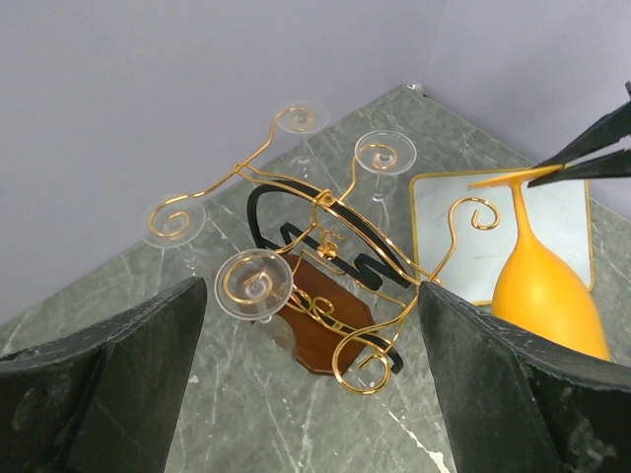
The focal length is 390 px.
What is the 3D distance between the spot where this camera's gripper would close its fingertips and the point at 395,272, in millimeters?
235

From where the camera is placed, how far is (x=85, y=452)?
7.5 cm

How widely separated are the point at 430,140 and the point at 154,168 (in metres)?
0.57

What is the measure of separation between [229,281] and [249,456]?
0.966 feet

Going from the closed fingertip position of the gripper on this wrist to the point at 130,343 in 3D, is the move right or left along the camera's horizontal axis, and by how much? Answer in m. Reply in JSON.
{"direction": "left", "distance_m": 0.045}

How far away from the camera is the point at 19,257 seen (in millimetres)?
549

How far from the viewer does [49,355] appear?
7.7 centimetres

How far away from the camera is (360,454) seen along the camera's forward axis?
51.1 cm

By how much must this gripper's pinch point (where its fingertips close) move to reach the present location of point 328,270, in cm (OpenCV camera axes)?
(2.3, 3.5, 51.5)

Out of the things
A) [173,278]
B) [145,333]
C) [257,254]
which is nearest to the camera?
[145,333]

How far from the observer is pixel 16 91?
419 millimetres

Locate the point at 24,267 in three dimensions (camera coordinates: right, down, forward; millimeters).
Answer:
(-430, 42, 566)

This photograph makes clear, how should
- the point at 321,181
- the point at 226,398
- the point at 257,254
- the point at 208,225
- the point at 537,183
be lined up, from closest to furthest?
the point at 537,183, the point at 257,254, the point at 226,398, the point at 208,225, the point at 321,181

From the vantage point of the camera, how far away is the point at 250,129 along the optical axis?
70.7 cm

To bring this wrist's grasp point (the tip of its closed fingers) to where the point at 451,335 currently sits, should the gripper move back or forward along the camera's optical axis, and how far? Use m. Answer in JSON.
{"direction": "back", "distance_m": 0.037}

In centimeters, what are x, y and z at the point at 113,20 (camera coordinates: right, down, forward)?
(-23.0, -25.1, 43.8)

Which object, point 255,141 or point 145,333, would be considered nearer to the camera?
point 145,333

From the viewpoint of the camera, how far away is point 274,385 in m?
0.56

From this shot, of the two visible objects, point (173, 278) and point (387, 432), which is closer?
point (387, 432)

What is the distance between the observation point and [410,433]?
0.53 metres

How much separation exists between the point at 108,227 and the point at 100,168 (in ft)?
0.38

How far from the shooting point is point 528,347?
0.08m

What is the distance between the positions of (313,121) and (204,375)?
1.283 ft

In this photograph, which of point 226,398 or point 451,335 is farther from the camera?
point 226,398

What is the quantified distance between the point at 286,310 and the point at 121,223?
12.26 inches

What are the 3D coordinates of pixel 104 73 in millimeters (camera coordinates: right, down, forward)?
(-258, -203, 468)

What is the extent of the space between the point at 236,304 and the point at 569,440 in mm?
300
